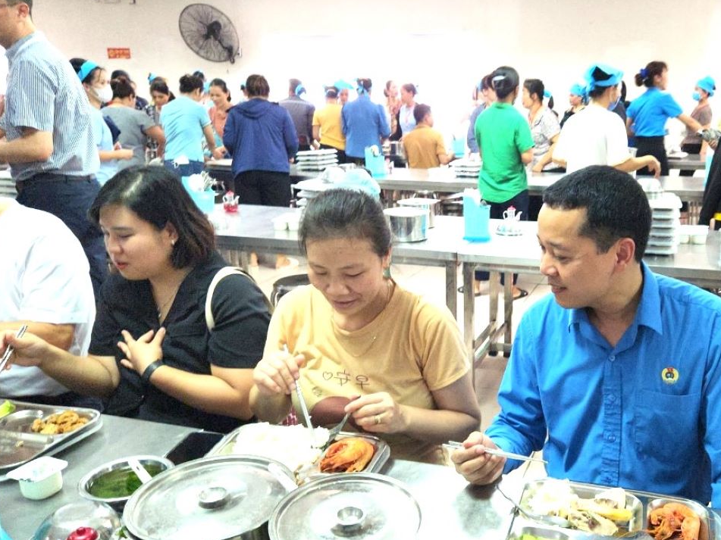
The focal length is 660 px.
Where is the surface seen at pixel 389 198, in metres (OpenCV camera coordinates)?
(0.31, -0.78, 7.07)

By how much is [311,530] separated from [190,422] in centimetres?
94

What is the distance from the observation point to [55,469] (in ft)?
4.20

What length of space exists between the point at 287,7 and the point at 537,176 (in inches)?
260

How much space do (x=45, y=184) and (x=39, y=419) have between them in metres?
2.00

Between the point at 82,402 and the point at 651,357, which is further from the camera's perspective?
the point at 82,402

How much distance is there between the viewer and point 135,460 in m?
1.30

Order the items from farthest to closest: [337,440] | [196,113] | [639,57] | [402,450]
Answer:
[639,57], [196,113], [402,450], [337,440]

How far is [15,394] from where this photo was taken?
1.93 metres

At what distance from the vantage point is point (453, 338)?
1.64 metres

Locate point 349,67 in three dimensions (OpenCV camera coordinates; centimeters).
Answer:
(-18, -317, 1026)

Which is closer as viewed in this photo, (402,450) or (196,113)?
(402,450)

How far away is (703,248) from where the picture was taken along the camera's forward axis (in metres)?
2.96

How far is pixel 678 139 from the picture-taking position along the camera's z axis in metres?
8.54

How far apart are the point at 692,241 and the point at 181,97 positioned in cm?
463

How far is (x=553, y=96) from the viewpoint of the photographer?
30.4ft

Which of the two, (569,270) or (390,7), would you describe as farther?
(390,7)

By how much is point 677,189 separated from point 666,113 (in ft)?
5.90

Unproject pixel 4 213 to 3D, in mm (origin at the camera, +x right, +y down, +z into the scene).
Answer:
(-1063, -170, 1986)

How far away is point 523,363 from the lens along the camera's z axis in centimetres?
158

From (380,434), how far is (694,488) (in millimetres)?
713

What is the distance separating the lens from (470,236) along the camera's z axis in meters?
3.28

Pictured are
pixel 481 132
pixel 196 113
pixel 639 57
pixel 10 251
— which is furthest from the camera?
pixel 639 57
